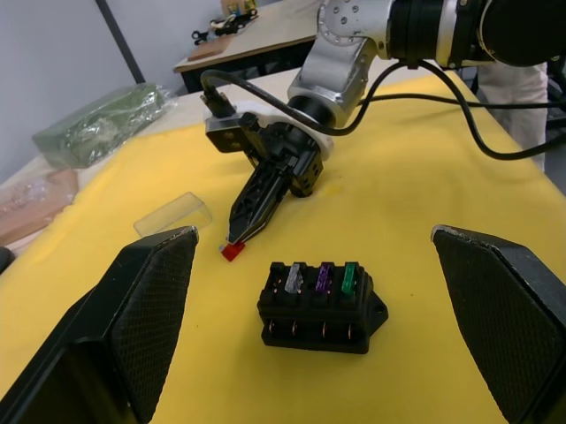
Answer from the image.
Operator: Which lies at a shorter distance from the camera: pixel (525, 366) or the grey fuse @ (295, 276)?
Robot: Pixel (525, 366) is nearer.
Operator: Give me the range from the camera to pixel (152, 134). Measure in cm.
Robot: Its depth is about 59.5 cm.
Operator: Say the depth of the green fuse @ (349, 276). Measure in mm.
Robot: It's about 194 mm away.
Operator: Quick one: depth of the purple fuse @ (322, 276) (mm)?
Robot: That's 199 mm.
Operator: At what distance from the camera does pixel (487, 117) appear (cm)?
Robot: 35.3 cm or so.
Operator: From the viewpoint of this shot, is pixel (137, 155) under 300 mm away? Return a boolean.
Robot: False
